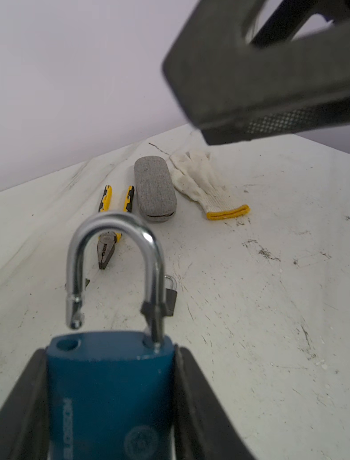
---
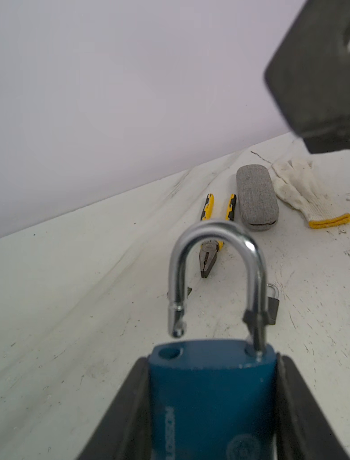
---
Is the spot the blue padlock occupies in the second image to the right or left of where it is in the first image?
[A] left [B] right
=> [B] right
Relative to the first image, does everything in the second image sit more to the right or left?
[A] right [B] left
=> [A] right
